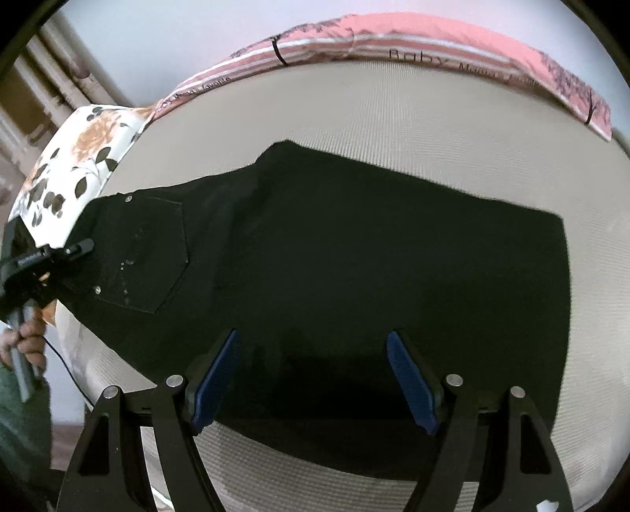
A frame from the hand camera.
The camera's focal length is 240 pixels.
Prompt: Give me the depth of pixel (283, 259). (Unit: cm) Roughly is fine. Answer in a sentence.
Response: In this image, the depth of pixel (283, 259) is roughly 17 cm.

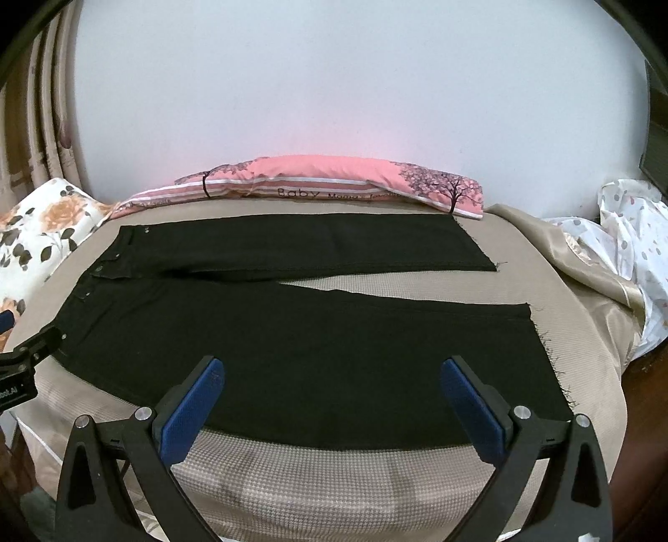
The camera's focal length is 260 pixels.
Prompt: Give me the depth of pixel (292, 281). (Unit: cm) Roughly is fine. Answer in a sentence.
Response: In this image, the depth of pixel (292, 281) is roughly 34 cm.

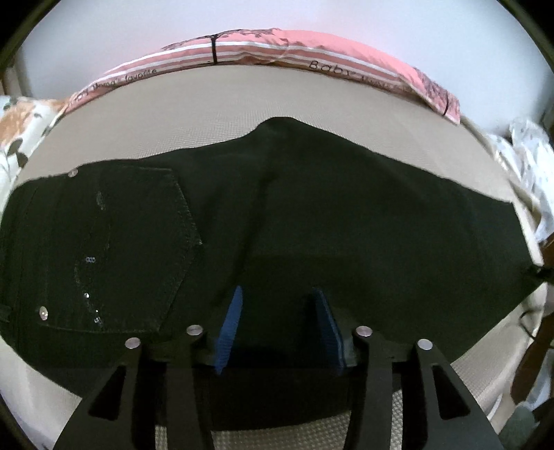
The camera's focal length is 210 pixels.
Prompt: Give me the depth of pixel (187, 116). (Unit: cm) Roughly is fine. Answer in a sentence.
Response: In this image, the depth of pixel (187, 116) is roughly 21 cm.

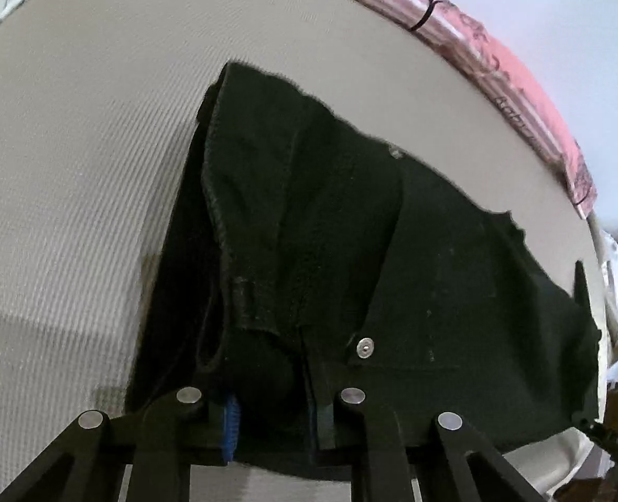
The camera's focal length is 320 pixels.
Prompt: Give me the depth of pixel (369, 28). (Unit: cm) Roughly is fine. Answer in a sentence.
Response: In this image, the depth of pixel (369, 28) is roughly 31 cm.

